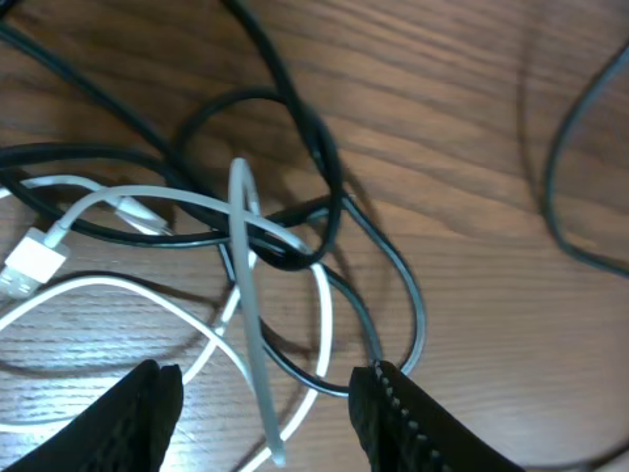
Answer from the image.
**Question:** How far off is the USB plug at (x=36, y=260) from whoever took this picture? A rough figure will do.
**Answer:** Around 13cm.

